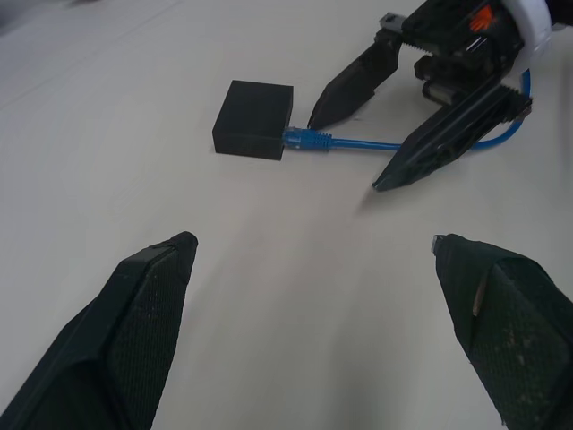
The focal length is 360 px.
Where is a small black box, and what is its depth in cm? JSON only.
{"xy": [253, 118], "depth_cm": 22.3}
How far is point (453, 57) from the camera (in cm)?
17.1
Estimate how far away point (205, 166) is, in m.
0.223
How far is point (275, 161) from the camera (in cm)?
22.8
